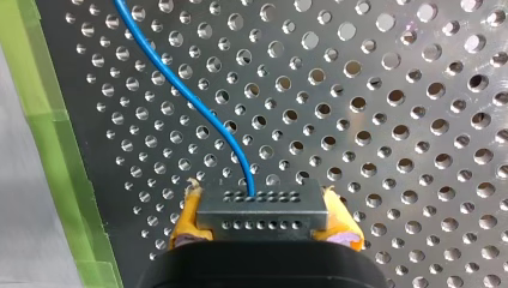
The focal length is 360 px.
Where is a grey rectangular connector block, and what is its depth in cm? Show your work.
Pixel: (279, 215)
Edges: (196, 213), (326, 209)
Apparent size = sqrt((326 - 196)**2 + (213 - 209)**2) = 130 px
True size ~ 4.0 cm
Depth = focal length * true size / apparent size = 360 * 4.0 / 130 = 11.1 cm
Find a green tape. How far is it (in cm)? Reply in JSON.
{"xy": [22, 36], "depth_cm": 25.2}
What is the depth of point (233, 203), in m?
0.116
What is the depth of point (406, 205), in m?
0.217
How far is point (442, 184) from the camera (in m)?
0.208
